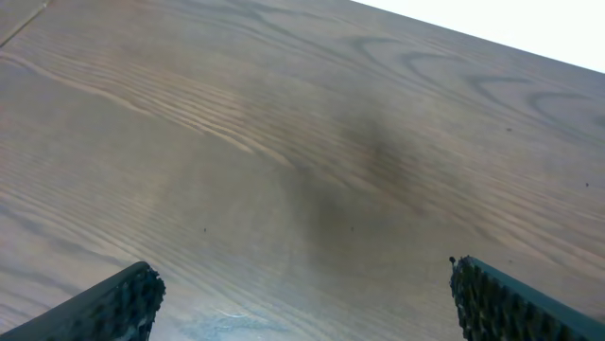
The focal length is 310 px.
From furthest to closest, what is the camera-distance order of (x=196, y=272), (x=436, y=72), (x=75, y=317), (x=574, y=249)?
(x=436, y=72)
(x=574, y=249)
(x=196, y=272)
(x=75, y=317)

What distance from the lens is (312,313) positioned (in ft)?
1.118

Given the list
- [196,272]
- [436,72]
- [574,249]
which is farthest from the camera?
[436,72]

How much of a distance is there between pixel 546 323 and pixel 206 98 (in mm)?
459

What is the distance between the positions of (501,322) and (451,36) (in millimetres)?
556

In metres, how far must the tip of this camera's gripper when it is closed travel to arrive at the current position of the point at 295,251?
0.280

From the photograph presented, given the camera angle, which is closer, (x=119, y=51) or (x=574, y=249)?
(x=574, y=249)

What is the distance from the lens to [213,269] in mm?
356

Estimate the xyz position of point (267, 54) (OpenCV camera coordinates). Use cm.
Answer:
(-6.1, -18.5, 49.2)

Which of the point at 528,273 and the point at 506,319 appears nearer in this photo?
the point at 506,319

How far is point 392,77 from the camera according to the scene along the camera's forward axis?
480 mm

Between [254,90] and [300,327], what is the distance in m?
0.326

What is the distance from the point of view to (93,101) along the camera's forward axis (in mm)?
447

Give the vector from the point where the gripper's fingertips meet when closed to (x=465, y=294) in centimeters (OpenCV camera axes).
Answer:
(4.7, 0.2, -0.8)

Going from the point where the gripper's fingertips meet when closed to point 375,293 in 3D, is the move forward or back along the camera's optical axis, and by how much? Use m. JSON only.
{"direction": "forward", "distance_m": 0.256}

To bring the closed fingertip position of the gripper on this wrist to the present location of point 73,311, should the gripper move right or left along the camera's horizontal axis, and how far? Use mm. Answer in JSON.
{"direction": "left", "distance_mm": 48}

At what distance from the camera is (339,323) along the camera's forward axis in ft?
1.106

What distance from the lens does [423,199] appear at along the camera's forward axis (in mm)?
399

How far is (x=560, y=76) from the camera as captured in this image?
0.490m

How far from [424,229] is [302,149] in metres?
0.190

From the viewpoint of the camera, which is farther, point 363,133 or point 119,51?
point 119,51

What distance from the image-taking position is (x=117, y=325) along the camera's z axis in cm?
7.9

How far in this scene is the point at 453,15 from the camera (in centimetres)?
50.7

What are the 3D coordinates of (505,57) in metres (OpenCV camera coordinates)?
(0.331, -0.187, 0.503)

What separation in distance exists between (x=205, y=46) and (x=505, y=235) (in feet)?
1.679

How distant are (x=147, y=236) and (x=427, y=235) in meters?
0.343

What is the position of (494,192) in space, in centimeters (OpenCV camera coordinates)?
(25.3, 3.0, 40.6)
